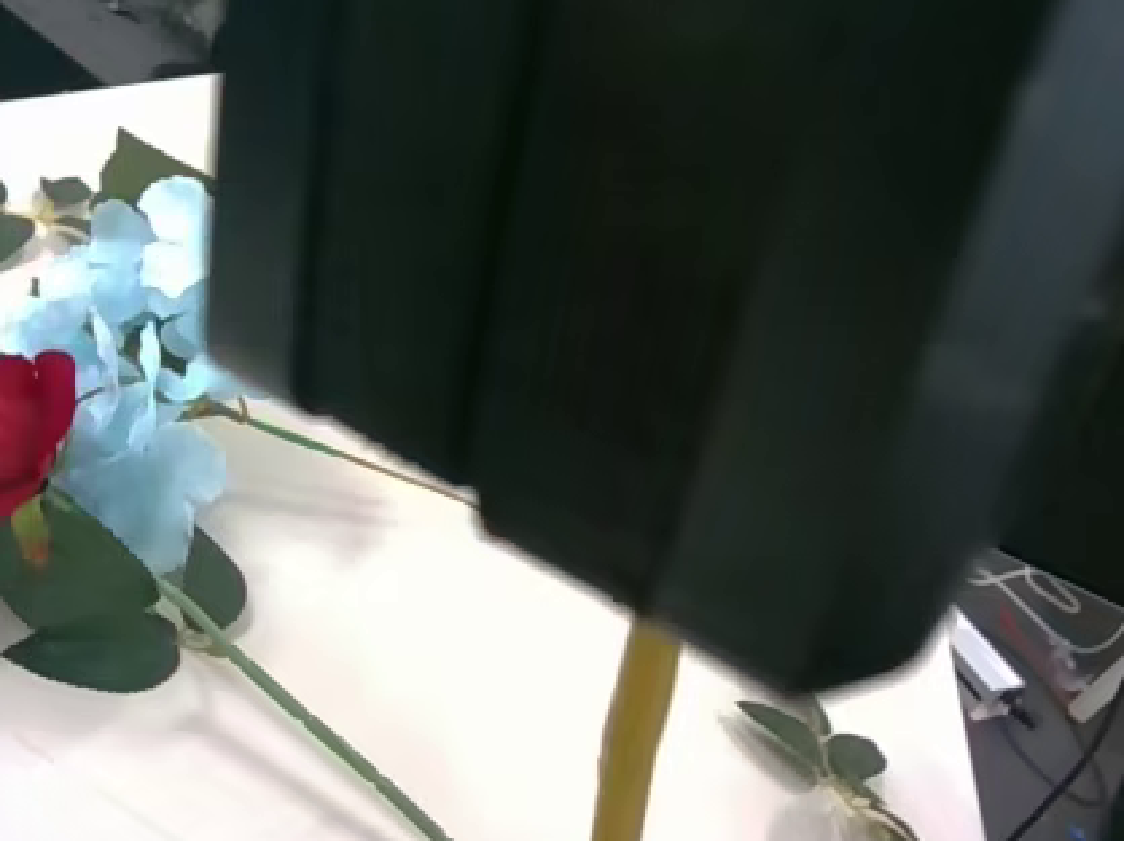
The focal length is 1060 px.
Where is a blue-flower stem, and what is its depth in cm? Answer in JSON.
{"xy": [186, 605], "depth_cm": 37.5}
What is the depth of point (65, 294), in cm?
41.7
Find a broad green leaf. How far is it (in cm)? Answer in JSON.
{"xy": [106, 654], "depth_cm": 36.7}
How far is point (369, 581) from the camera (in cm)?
48.0
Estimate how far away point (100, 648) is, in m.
0.366
